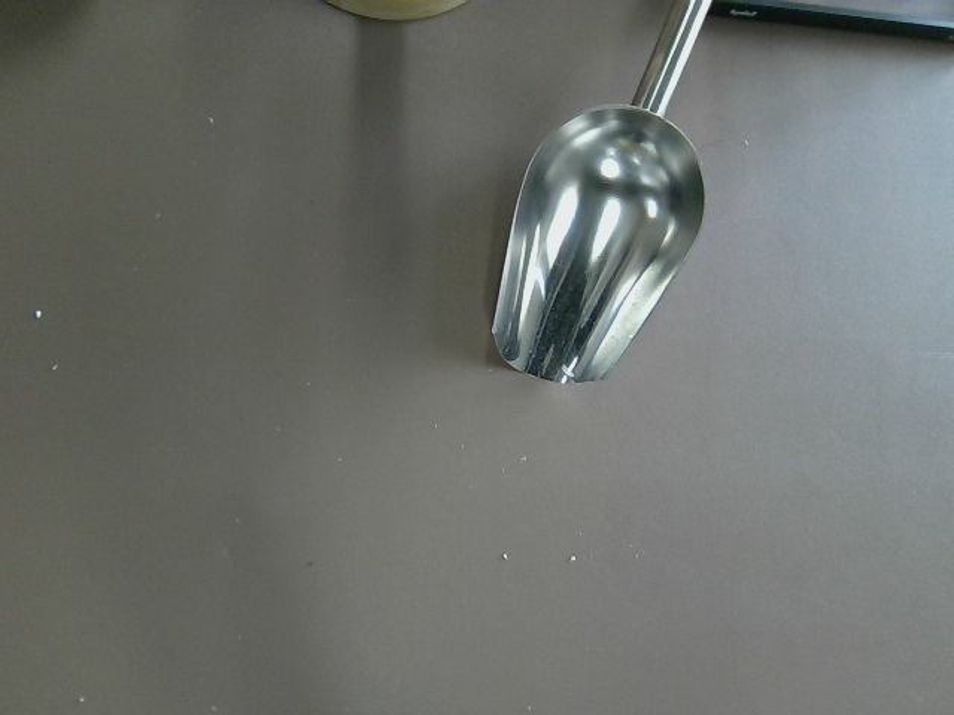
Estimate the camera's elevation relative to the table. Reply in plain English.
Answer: The camera is at 0.378 m.
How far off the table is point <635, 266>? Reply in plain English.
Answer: It's 0.029 m up.
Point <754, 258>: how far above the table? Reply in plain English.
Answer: It's 0.000 m up.
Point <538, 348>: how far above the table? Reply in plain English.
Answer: It's 0.017 m up.
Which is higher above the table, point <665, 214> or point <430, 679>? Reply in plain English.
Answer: Point <665, 214> is higher.
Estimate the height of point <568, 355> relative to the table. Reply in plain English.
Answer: It's 0.019 m up.
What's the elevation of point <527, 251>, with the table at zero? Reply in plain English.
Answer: Its height is 0.030 m.
